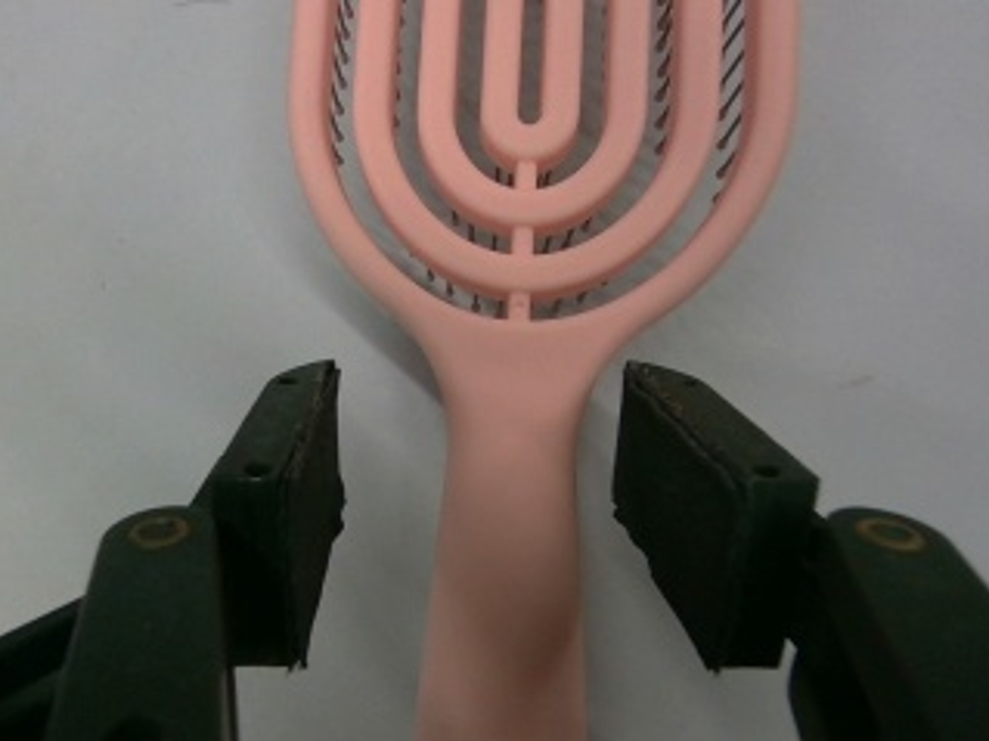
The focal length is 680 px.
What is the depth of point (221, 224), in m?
0.135
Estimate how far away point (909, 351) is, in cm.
12.3
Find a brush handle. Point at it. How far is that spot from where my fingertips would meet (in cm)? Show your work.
Where the fingertips would meet: pixel (473, 423), depth: about 11.2 cm
Brush handle: pixel (506, 658), depth: about 9.1 cm
Forward = object depth - fingertip depth = 9.1 - 11.2 = -2.1 cm
Right of the fingertips: about 0.3 cm
Down from the fingertips: about 3.0 cm
Straight-line distance = sqrt(forward^2 + right^2 + down^2) = sqrt((-2.1)^2 + 0.3^2 + 3.0^2) = 3.7 cm
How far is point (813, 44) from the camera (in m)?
0.131
